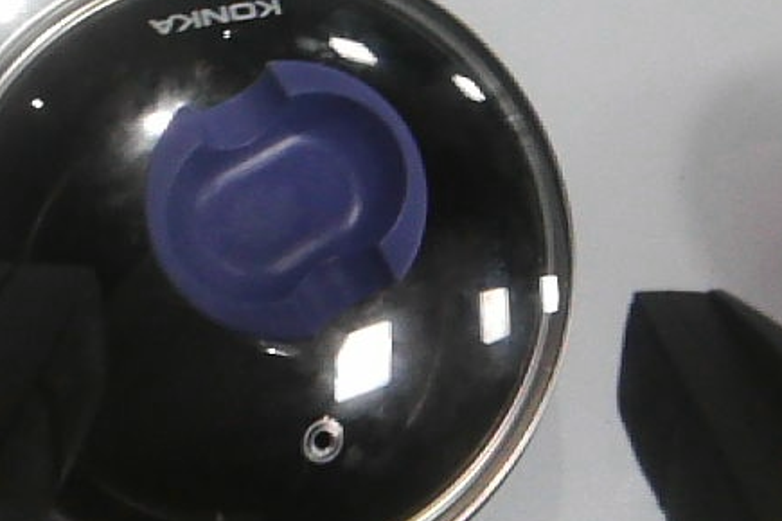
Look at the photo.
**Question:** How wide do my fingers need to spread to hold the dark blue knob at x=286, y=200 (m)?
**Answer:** About 0.060 m

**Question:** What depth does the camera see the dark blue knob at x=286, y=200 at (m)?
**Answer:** About 0.191 m

